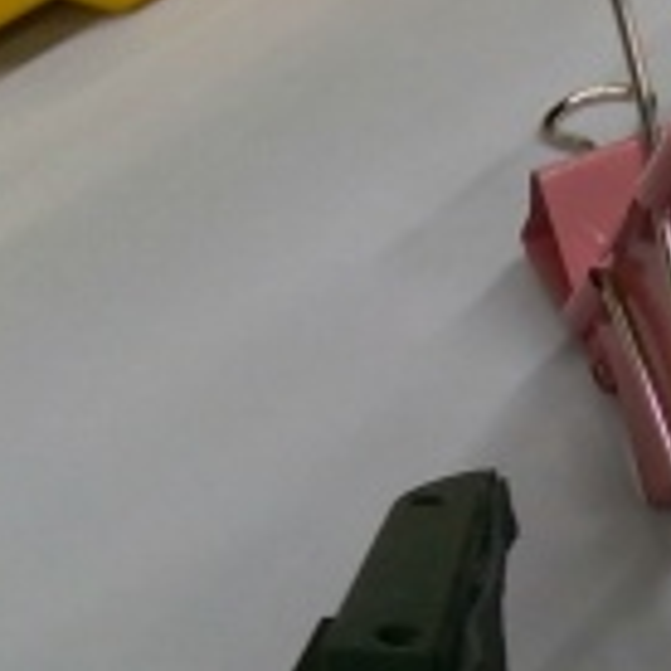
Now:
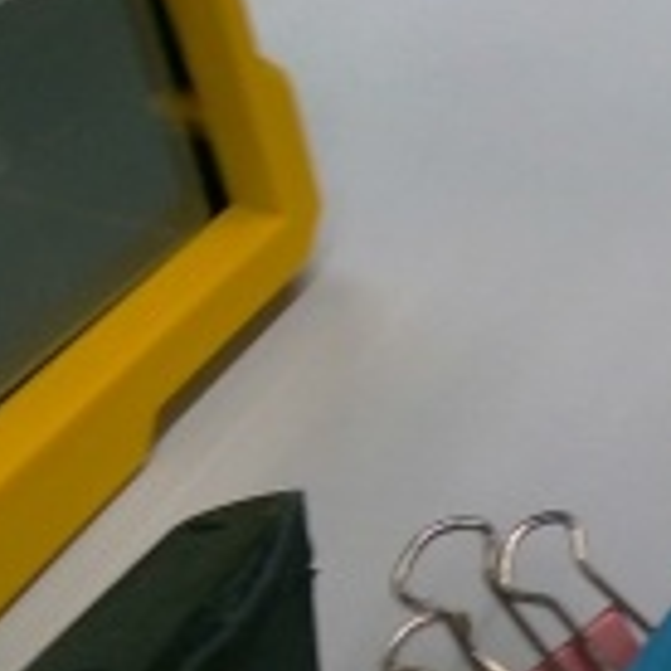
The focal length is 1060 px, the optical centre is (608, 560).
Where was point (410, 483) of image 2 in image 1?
out of view
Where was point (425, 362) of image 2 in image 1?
out of view
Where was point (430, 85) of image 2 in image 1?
out of view
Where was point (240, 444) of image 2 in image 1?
out of view
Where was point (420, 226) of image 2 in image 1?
out of view
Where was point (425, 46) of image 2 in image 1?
out of view
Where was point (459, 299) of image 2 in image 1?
out of view
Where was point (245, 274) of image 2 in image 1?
out of view
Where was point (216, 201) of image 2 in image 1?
out of view
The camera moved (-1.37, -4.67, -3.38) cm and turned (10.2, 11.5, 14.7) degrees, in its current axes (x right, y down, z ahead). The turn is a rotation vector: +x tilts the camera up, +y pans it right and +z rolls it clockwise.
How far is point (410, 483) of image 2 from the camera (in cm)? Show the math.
Same point in image 1: out of view, so can't triangulate
Depth ≈ 22.3 cm
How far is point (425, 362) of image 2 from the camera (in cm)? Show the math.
Same point in image 1: out of view, so can't triangulate
Depth ≈ 24.9 cm
